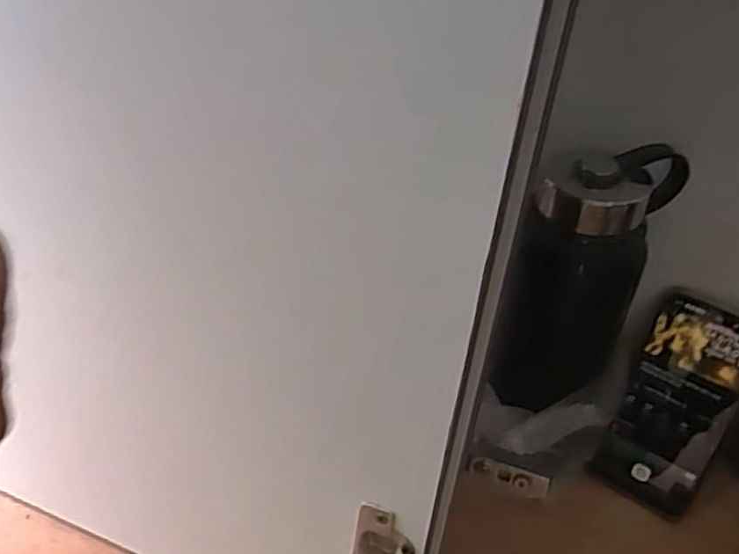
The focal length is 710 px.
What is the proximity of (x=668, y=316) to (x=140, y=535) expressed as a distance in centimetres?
41.6

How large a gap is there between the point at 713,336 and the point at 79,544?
48.2cm

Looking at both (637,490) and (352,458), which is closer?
(352,458)

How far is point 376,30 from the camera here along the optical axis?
0.31 metres

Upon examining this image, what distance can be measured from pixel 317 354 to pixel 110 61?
0.787ft

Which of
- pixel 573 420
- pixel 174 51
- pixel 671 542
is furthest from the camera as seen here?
pixel 671 542

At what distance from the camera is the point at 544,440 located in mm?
484

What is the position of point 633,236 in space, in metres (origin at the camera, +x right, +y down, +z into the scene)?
(0.163, -0.025, 0.451)

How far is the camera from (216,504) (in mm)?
496

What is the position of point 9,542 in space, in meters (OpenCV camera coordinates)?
(-0.268, 0.198, 0.510)

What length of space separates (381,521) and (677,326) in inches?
10.54

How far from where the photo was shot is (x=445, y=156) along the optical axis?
0.35 meters

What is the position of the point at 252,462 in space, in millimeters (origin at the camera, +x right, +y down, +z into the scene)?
(-81, 129, 486)

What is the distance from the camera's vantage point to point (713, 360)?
0.52 meters

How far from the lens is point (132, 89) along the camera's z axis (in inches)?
18.81

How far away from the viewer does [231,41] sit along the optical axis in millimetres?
395

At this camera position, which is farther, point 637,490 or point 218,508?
point 637,490

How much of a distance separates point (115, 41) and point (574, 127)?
0.31m

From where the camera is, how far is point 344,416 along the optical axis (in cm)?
44.9

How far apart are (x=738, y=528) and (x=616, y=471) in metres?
0.09

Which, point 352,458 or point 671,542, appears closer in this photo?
point 352,458

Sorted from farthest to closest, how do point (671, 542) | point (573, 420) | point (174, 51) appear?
point (671, 542), point (573, 420), point (174, 51)

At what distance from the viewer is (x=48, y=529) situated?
51.9 centimetres
